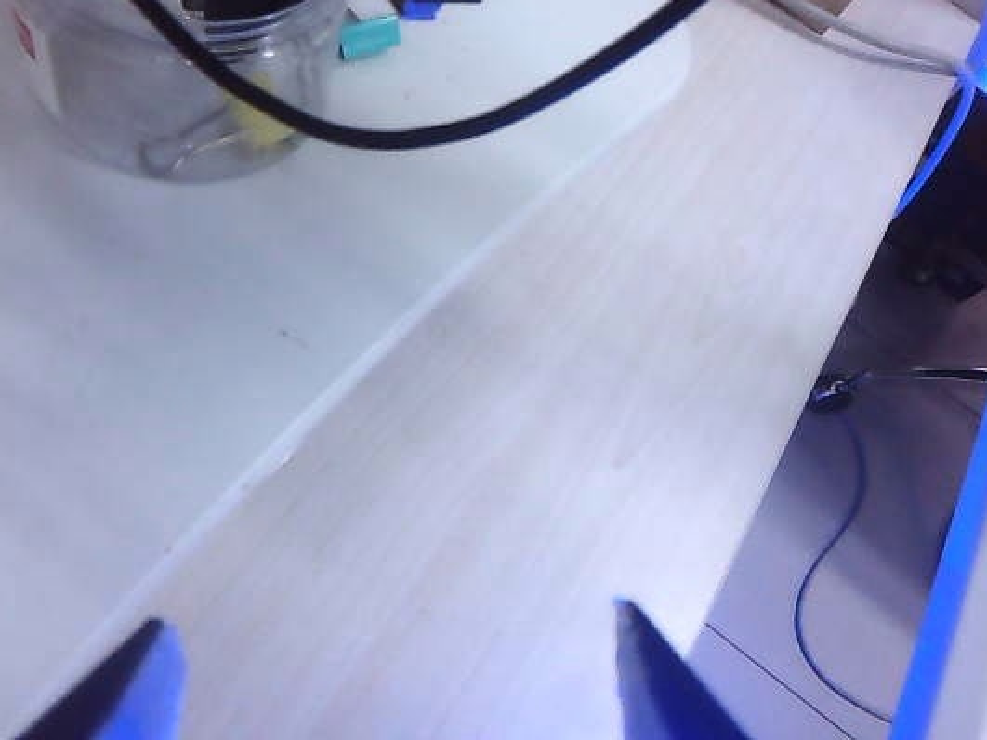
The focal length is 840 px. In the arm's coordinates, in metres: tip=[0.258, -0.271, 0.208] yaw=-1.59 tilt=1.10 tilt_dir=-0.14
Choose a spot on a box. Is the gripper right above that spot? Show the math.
Box: pixel (129, 71)
Where the gripper would land: below the picture
Gap right in the picture ≈ -0.075 m
Gap up in the picture ≈ 0.168 m
Picture right, in the arm's axes = (cos(yaw), sin(yaw)) = (cos(-1.59), sin(-1.59)) = (-0.019, -1.000)
Picture up, in the arm's axes = (-sin(yaw), cos(yaw)) = (1.000, -0.019)
Move = gap right × picture right + gap up × picture up = -0.075 × (-0.019, -1.000) + 0.168 × (1.000, -0.019) = (0.169, 0.072) m
New position = tip + move = (0.258, -0.271) + (0.169, 0.072) = (0.427, -0.199) m
Distance to move = √(0.169² + 0.072²) = 0.184 m
Lined up (within 0.02 m)? 0.184 ≥ 0.02, so no
